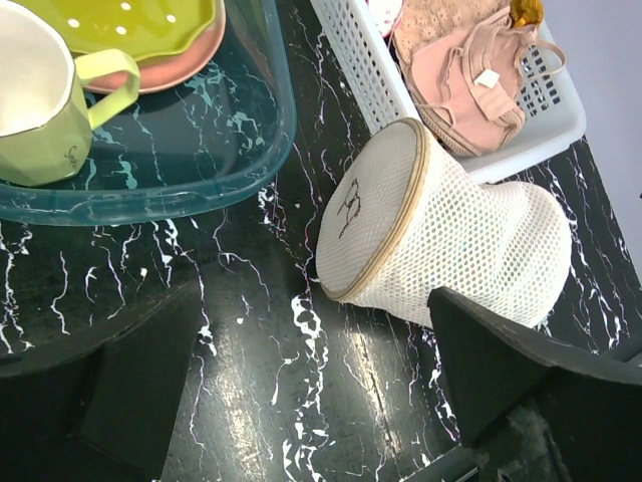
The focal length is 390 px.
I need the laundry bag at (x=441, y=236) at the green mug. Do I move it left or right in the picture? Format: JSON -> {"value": "left"}
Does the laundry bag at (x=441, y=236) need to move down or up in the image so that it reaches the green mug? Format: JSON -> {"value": "up"}
